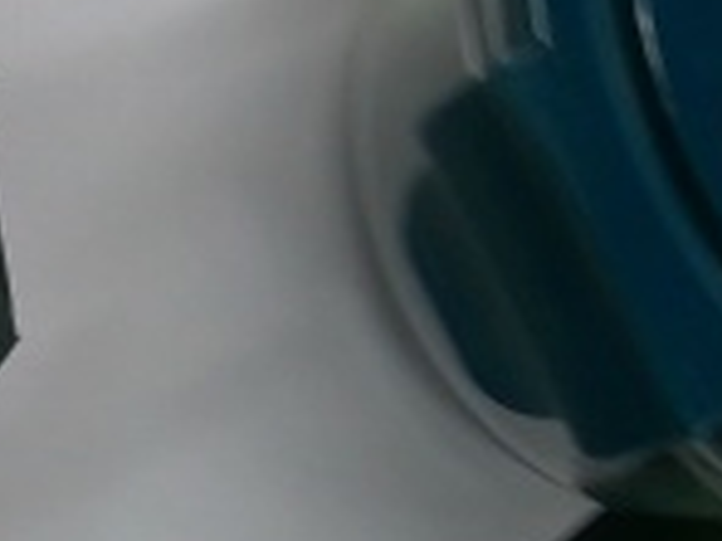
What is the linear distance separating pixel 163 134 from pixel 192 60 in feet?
0.053

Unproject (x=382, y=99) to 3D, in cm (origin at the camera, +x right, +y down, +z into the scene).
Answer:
(0.4, -3.2, 19.7)

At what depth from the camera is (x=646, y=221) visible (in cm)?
13.4

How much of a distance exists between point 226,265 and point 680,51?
7.9 cm

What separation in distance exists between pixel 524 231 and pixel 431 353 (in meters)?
0.057

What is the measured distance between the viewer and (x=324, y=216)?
19.0cm

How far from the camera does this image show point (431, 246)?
178 millimetres

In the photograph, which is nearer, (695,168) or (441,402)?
(695,168)

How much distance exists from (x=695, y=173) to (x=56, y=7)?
10.3 cm

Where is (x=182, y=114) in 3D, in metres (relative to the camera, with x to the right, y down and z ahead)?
(-0.030, -0.027, 0.178)

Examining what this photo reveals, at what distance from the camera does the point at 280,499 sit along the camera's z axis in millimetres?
169

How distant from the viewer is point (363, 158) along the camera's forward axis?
7.77 inches

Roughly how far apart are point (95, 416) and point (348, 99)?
0.259 feet

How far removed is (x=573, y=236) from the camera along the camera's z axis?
0.134 metres

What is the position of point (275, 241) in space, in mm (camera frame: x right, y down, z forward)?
(-15, -5, 182)

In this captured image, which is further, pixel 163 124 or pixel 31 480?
pixel 163 124

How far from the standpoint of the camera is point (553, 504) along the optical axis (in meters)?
0.202

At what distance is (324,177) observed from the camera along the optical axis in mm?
192

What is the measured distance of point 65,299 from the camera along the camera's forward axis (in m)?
0.158

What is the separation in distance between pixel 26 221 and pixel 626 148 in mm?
87

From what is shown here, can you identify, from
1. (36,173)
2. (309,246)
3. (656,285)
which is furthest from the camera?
(309,246)

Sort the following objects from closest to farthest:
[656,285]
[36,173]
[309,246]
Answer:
[656,285], [36,173], [309,246]

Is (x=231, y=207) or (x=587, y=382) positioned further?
(x=231, y=207)
